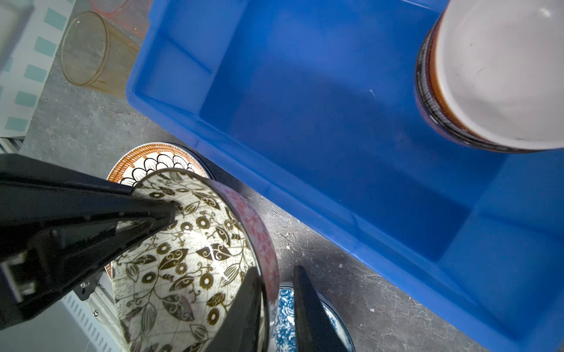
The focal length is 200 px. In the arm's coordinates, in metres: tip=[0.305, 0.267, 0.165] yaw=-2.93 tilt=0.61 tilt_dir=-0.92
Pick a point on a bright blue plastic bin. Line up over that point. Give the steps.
Bright blue plastic bin: pixel (279, 83)
Where the gripper would land: (275, 281)
Offset right in the image ~ -0.036 m, after correcting for the viewing angle (in raw pixels, the point is right of the landing spot)
Offset up in the image ~ 0.162 m
Image right, in the arm's axes = (cos(yaw), sin(yaw)) = (cos(-2.93), sin(-2.93)) = (-0.978, -0.210)
Image up, in the arm's axes = (-sin(yaw), cos(yaw)) = (0.210, -0.978)
Move = offset right * image right + offset up * image up = -0.036 * (-0.978, -0.210) + 0.162 * (0.210, -0.978) = (0.069, -0.151) m
New position = tip + move = (0.305, 0.267) + (0.069, -0.151) = (0.374, 0.116) m
Length of the move = sqrt(0.069**2 + (-0.151)**2) = 0.166 m
Lined up before moving (within 0.02 m)? 0.166 >= 0.02, so no
